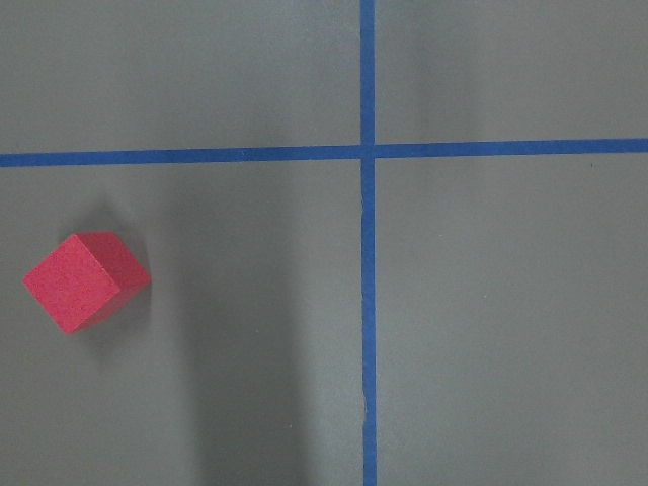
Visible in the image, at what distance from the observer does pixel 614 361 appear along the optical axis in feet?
1.144

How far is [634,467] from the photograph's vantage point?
0.353 meters

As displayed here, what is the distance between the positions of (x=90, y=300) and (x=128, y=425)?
12.1cm

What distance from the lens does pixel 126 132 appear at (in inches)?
13.91

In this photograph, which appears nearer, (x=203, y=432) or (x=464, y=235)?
(x=464, y=235)

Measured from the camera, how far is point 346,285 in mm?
354

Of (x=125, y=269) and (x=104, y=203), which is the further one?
(x=104, y=203)

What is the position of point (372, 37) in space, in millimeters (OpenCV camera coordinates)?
(35, -147, 338)

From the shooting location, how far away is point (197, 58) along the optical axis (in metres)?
0.346

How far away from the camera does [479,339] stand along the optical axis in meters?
0.352

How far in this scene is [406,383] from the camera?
14.08 inches

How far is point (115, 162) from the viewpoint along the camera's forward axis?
0.355 meters

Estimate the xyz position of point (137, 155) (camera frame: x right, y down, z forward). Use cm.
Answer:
(-14.2, -6.5, 35.4)

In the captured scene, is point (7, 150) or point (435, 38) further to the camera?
point (7, 150)

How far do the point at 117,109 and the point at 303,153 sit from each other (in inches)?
5.68

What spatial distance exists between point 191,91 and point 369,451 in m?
0.306

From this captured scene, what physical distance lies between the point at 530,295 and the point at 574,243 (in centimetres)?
5.0

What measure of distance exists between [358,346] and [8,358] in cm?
28.0

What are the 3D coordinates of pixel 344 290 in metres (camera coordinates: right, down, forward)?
(0.016, 0.037, 0.355)

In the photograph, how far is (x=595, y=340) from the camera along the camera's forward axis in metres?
0.348

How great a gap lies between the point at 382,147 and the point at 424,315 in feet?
0.426
